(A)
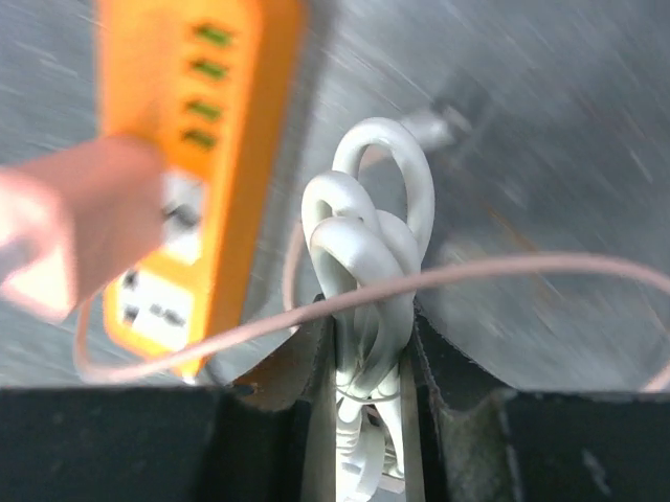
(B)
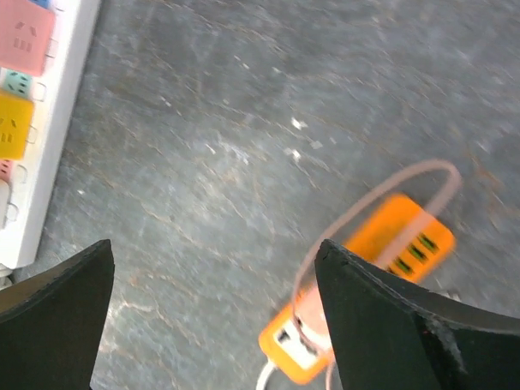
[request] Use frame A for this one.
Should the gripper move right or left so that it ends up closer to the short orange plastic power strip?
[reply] left
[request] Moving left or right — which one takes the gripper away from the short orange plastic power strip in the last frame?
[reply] left
